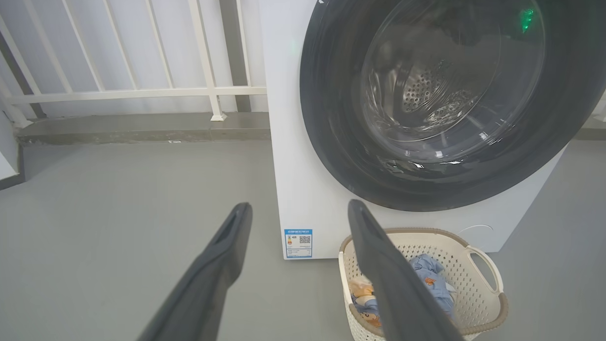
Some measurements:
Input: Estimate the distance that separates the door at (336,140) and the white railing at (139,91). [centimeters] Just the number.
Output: 108.8
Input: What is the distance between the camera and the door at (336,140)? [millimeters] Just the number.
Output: 409
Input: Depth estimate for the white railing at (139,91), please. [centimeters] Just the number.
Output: 109.1
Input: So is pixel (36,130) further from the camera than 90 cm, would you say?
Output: yes
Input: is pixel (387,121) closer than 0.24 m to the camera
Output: no
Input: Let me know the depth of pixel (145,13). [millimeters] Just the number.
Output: 937
